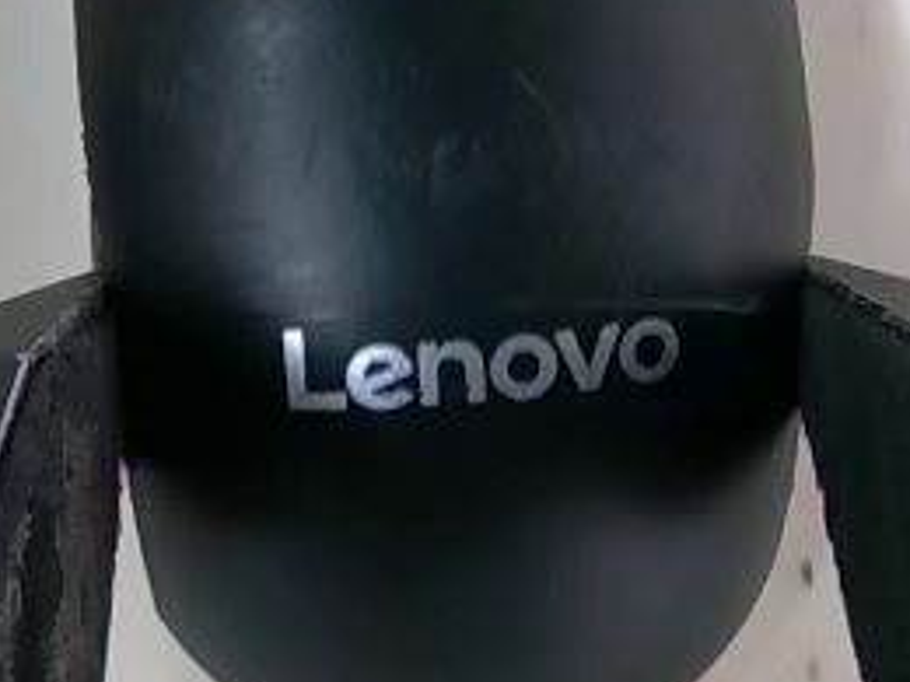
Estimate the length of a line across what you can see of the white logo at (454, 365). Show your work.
Real size ≈ 2.5 cm
Edge pixels: (286, 372), (678, 357)
Size in the image = √((678 - 286)² + (372 - 357)²) = 392 px
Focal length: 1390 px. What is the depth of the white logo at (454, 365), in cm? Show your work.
Distance from the camera = focal length · real size / size in the image = 1390 · 2.5 / 392 = 8.9 cm
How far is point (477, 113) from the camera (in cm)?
8.9
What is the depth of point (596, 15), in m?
0.09
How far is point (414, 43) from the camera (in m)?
0.09
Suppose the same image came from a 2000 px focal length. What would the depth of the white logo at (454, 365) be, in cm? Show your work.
Distance from the camera = focal length · real size / size in the image = 2000 · 2.5 / 392 = 12.8 cm
